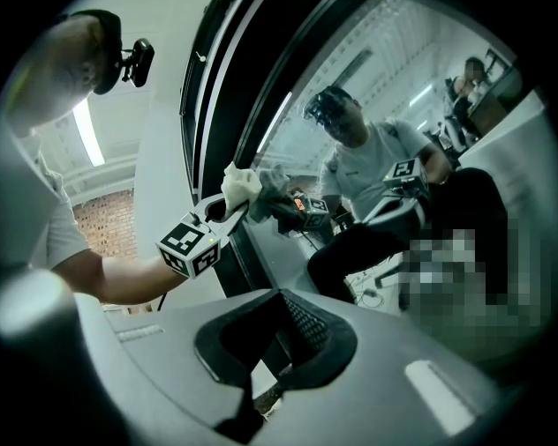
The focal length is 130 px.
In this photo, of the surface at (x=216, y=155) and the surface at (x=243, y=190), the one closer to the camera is the surface at (x=243, y=190).
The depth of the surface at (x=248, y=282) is 20.0 in.
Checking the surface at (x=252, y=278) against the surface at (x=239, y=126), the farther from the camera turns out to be the surface at (x=252, y=278).
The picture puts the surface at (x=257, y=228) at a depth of 25.8 in.
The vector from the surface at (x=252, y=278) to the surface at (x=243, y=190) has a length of 15.7 in.
